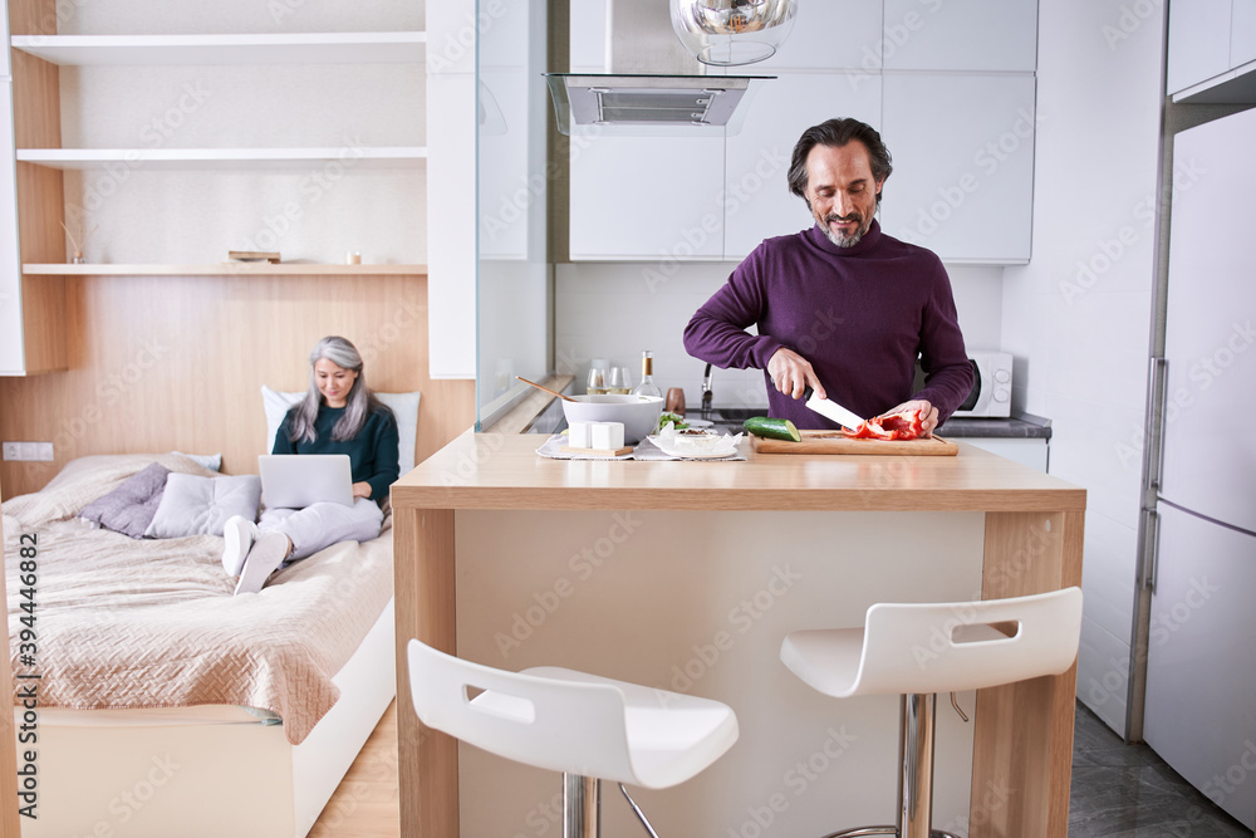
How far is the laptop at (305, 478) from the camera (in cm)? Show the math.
Opposite edges: (260, 481), (352, 481)
Actual size ≈ 30.2 cm
Size in the image = 352 − 260 = 92 px
Focal length ≈ 910 px
Distance from the camera = focal length × actual size / size in the image = 910 × 30.2 / 92 = 298.7 cm
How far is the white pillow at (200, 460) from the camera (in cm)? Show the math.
Opposite edges: (170, 453), (221, 455)
Actual size ≈ 20.3 cm
Size in the image = √((221 − 170)² + (455 − 453)²) = 51 px
Distance from the camera = focal length × actual size / size in the image = 910 × 20.3 / 51 = 362.2 cm
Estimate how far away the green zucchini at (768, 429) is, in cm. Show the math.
Opposite edges: (743, 425), (798, 431)
Actual size ≈ 10.3 cm
Size in the image = √((798 − 743)² + (431 − 425)²) = 55 px
Distance from the camera = focal length × actual size / size in the image = 910 × 10.3 / 55 = 170.4 cm
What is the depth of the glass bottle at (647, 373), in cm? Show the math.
Opposite edges: (651, 351), (646, 396)
Actual size ≈ 15.6 cm
Size in the image = √((651 − 646)² + (396 − 351)²) = 45 px
Distance from the camera = focal length × actual size / size in the image = 910 × 15.6 / 45 = 315.5 cm
